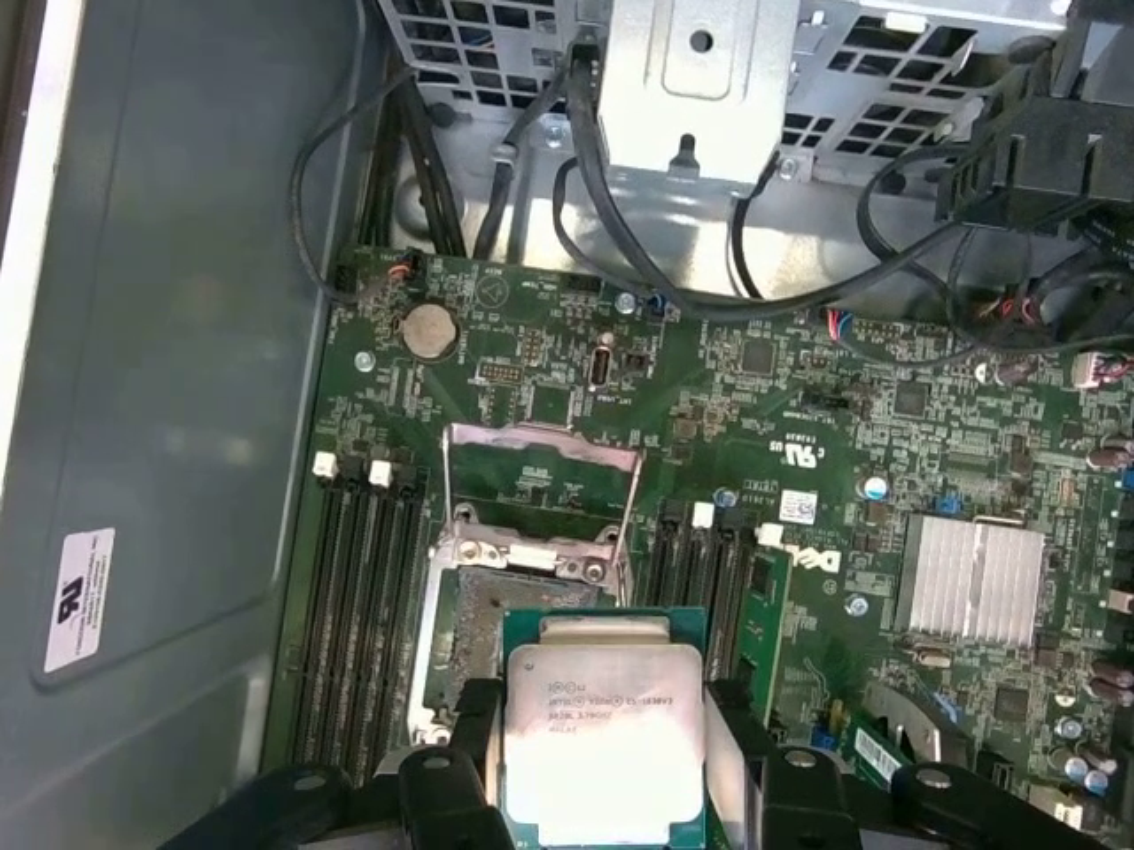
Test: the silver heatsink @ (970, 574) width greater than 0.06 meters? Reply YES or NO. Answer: NO
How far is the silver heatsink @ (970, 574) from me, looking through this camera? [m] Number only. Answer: 0.247
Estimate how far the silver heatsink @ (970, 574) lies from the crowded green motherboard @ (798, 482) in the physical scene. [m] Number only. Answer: 0.067
